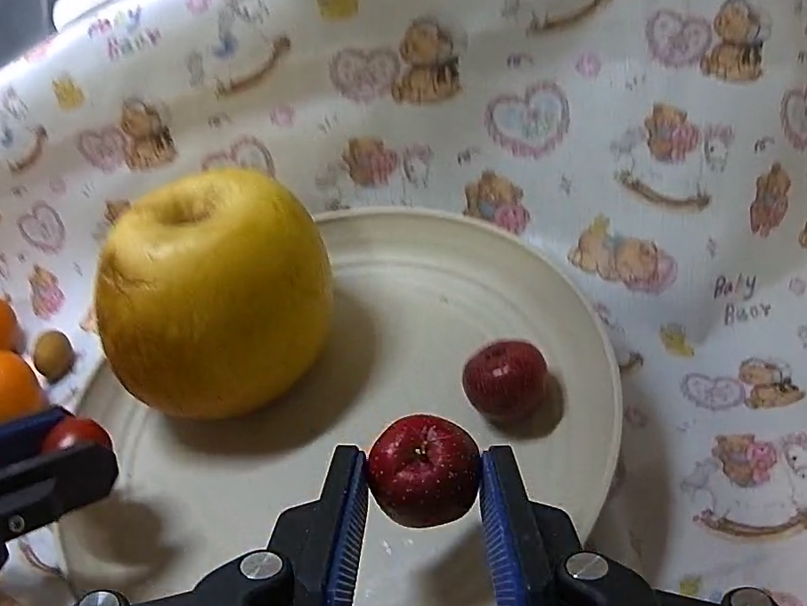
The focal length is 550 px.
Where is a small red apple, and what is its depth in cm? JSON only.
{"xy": [425, 469], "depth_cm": 11.0}
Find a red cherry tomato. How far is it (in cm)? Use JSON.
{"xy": [69, 433], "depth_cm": 14.0}
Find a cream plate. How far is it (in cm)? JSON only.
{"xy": [425, 288], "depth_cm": 21.8}
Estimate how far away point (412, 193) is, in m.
0.243
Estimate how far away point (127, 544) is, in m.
0.156
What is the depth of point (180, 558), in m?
0.154
